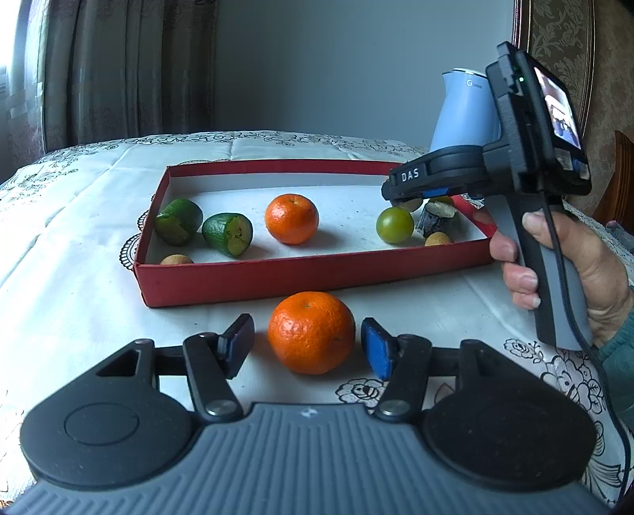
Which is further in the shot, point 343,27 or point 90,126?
point 343,27

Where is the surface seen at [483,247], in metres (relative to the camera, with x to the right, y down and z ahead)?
(0.160, -0.004, 0.237)

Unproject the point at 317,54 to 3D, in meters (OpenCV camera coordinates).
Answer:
(0.035, -0.828, 1.044)

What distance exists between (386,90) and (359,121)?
0.595ft

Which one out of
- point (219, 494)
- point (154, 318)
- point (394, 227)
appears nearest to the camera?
point (219, 494)

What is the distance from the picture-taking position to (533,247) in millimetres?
151

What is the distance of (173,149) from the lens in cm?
46.8

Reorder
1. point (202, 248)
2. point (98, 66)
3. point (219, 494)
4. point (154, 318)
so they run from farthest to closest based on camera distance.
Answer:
point (98, 66) → point (202, 248) → point (154, 318) → point (219, 494)

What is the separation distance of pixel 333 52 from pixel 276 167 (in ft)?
3.341

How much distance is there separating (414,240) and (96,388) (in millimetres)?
279

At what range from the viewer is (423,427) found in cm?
5.2

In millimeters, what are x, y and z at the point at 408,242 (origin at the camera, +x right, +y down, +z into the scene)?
(97, -9, 276)

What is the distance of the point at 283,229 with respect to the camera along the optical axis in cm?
23.2

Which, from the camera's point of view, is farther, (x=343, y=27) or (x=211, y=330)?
(x=343, y=27)

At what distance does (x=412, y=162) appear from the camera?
19.6 centimetres

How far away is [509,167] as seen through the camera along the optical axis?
13.6 centimetres

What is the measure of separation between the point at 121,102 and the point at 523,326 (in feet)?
3.425

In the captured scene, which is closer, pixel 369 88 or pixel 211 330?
pixel 211 330

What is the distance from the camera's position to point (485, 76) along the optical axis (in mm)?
438

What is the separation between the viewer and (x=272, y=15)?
967 millimetres

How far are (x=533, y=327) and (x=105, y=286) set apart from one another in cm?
33.3

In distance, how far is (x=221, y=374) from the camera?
7.6cm

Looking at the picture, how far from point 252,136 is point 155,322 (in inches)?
20.36
